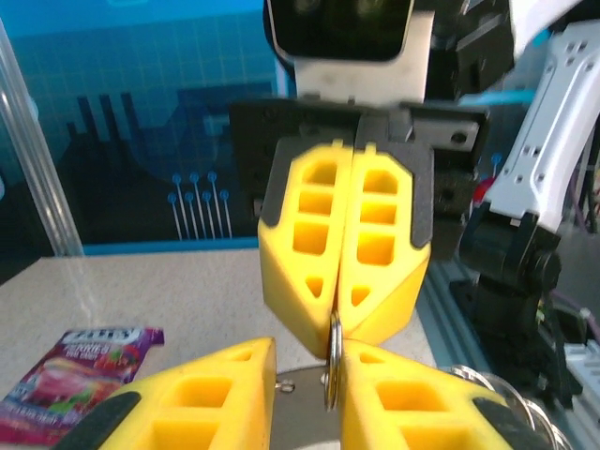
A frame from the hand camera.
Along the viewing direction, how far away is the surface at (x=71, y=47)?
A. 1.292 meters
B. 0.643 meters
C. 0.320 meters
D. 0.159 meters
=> B
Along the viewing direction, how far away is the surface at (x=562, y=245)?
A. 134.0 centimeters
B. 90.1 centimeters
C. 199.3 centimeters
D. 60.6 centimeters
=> D
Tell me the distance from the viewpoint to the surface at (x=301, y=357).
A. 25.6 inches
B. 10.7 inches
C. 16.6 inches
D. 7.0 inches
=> C
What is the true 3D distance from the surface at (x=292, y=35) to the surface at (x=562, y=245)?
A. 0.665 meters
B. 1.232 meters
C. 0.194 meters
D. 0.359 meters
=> A
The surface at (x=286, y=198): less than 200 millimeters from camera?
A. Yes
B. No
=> A
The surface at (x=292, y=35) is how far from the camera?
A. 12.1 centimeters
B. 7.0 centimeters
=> A
